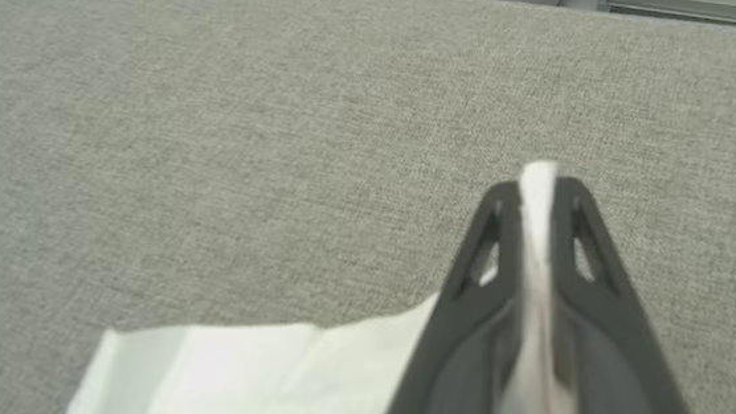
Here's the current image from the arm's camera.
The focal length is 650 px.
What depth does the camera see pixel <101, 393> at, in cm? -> 17.6 cm
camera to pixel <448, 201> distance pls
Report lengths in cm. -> 18.3 cm
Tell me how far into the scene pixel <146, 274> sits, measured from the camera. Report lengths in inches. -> 7.7 in
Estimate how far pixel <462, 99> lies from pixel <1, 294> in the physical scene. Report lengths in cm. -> 14.1 cm
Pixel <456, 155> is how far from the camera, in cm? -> 19.1 cm
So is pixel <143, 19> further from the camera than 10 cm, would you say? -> yep
